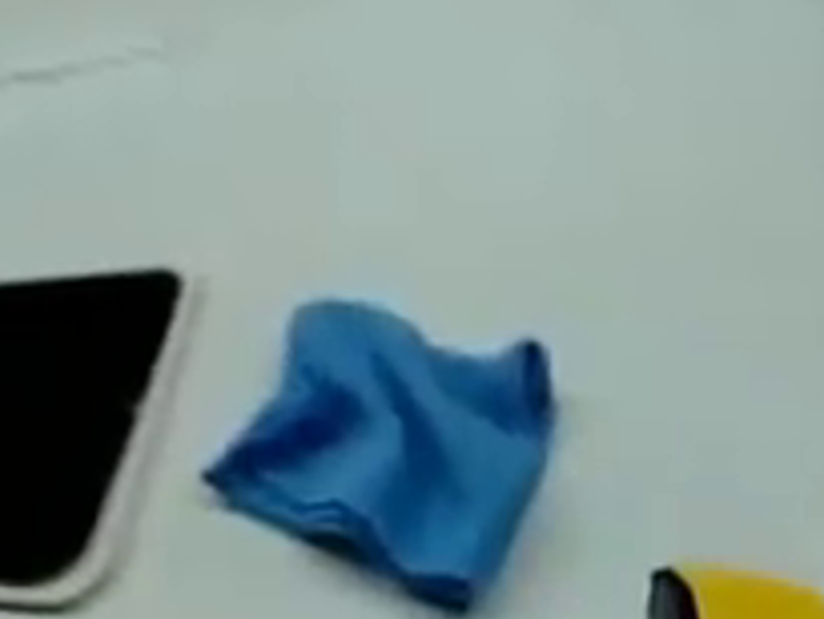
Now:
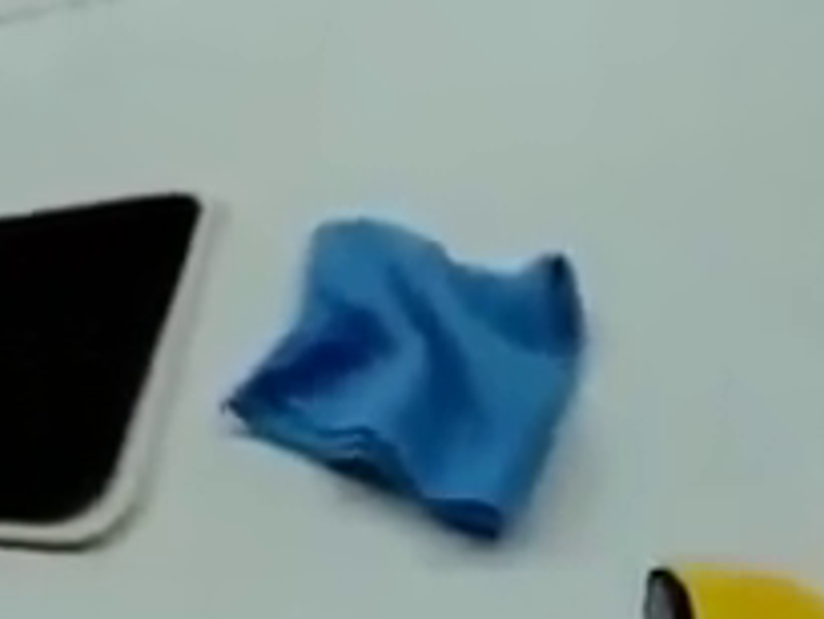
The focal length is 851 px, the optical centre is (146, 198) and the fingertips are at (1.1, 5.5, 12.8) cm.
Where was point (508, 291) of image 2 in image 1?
[484, 374]
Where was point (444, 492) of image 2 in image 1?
[418, 566]
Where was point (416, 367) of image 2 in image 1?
[391, 445]
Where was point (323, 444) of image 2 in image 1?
[299, 517]
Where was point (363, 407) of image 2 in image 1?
[338, 483]
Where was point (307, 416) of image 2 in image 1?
[283, 490]
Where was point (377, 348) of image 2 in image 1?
[353, 426]
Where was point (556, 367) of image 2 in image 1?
[530, 447]
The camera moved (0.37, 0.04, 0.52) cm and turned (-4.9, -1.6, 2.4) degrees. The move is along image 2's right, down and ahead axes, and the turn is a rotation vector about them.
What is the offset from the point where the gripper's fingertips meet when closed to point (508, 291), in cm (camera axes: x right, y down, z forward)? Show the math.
Match in image 1: (484, 374)
Lens distortion: too large to triangulate
Depth: about 21.0 cm
Right of the camera: about 9.6 cm
Down from the camera: about 2.5 cm
From the fingertips = (right, down, depth) - fingertips = (9.6, 2.5, 21.0) - (1.1, 5.5, 12.8) = (8.5, -3.0, 8.2) cm
Between the fingers? no
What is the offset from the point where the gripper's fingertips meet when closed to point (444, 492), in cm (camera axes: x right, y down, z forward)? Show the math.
Match in image 1: (418, 566)
Lens distortion: too large to triangulate
Depth: about 17.1 cm
Right of the camera: about 6.5 cm
Down from the camera: about 6.5 cm
From the fingertips = (right, down, depth) - fingertips = (6.5, 6.5, 17.1) - (1.1, 5.5, 12.8) = (5.4, 1.0, 4.3) cm
Between the fingers? no
